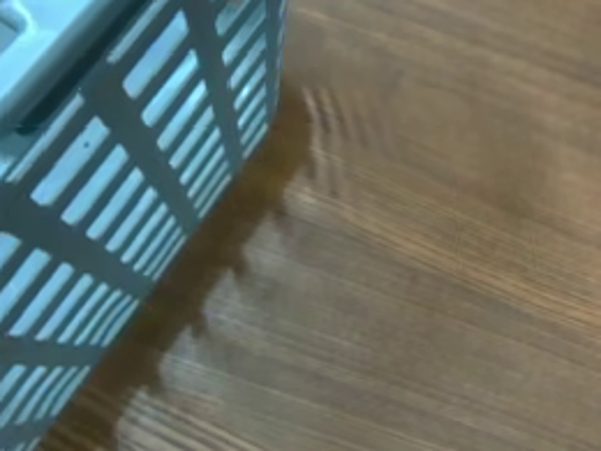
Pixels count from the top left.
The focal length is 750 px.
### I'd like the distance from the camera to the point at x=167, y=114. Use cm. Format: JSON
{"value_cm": 24.7}

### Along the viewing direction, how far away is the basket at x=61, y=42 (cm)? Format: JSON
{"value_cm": 13.9}

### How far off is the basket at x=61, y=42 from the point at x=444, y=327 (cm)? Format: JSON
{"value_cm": 30.0}

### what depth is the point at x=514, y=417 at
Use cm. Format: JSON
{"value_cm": 38.7}

